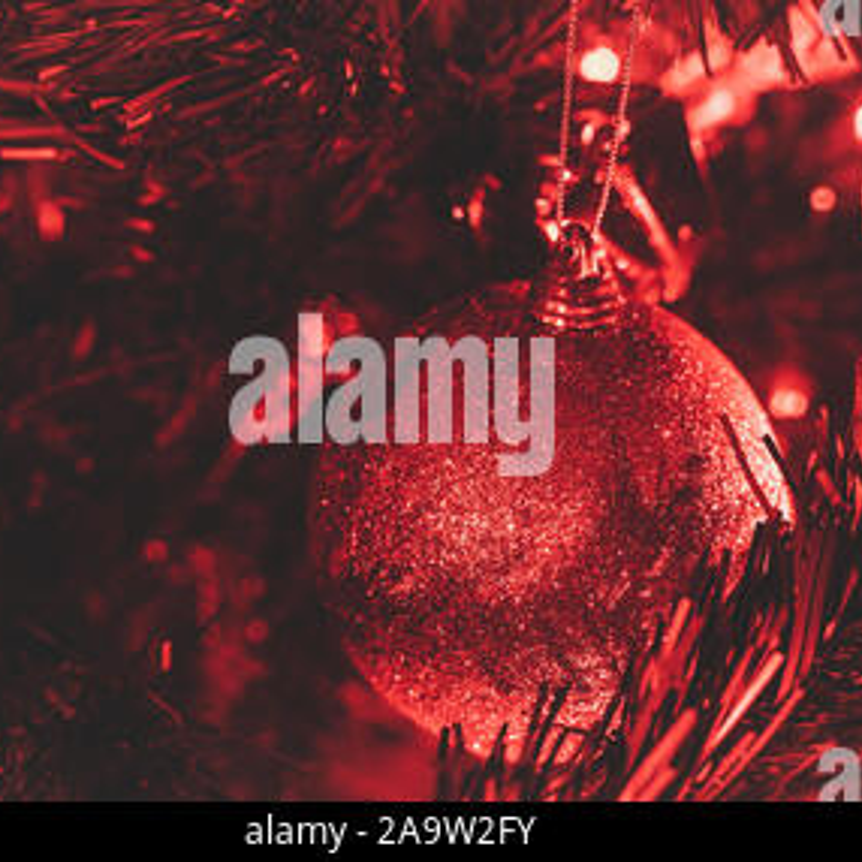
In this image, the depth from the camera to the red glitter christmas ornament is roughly 20.6 centimetres.
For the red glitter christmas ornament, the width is 6.1 centimetres.
